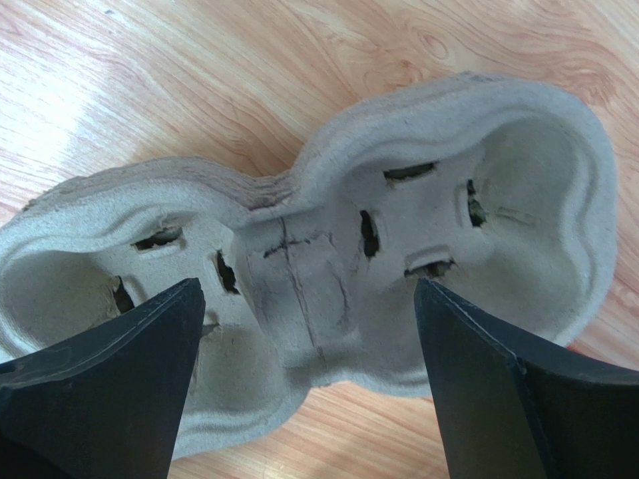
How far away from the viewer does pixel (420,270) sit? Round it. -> 18 centimeters
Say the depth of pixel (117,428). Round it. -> 8 centimeters
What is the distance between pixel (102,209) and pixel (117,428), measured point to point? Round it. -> 6 centimeters
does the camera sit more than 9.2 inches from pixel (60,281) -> no
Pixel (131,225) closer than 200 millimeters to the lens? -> yes
